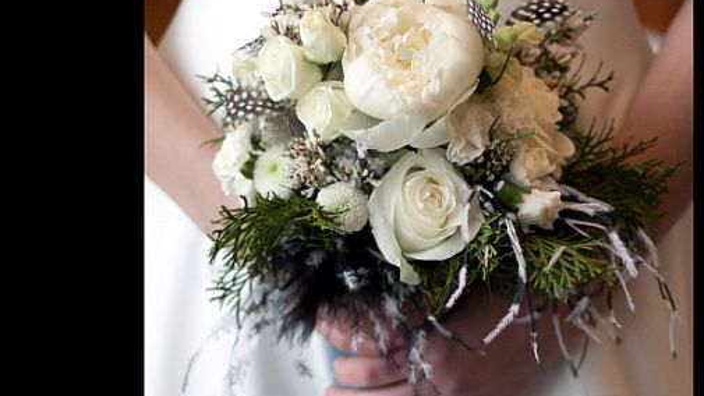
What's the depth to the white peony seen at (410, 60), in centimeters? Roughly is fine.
Roughly 86 cm.
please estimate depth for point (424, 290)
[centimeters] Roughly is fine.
Its depth is about 92 cm.
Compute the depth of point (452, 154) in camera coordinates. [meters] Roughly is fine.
Roughly 0.88 m.
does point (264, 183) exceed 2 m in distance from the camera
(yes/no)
no
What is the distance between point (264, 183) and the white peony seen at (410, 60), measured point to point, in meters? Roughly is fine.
Just about 0.15 m.
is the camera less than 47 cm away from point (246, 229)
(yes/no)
no
